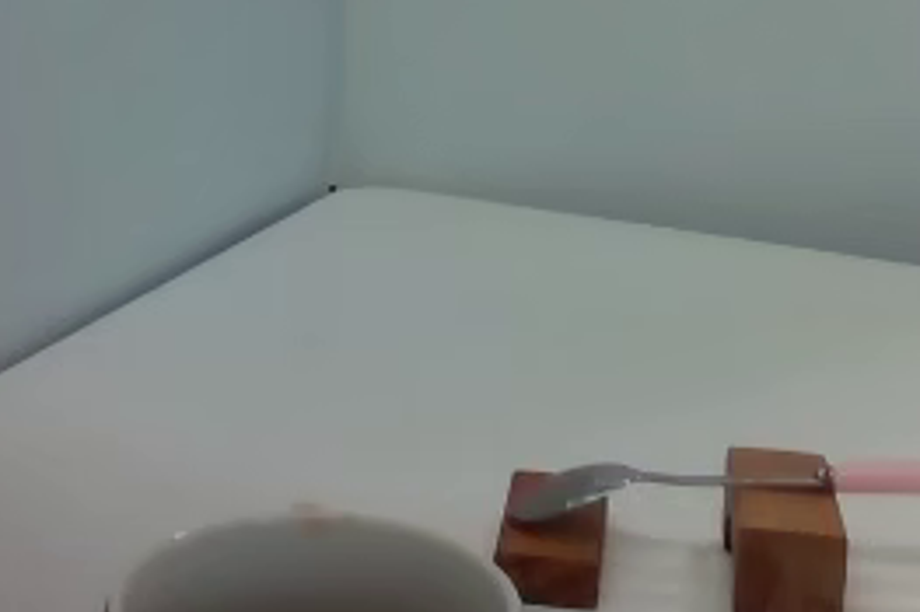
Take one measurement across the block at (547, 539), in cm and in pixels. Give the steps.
Actual span ≈ 2.9 cm
Endpoints: (500, 535), (604, 546)
Span in the image = sqrt((604 - 500)^2 + (546 - 535)^2) = 105 px
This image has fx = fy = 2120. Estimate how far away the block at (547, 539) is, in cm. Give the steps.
Depth = focal length * actual span / span in the image = 2120 * 2.9 / 105 = 58.6 cm
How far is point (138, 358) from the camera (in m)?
0.80
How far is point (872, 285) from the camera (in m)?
0.92
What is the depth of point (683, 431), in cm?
74.1
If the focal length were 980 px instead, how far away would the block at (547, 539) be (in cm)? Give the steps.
Depth = focal length * actual span / span in the image = 980 * 2.9 / 105 = 27.1 cm
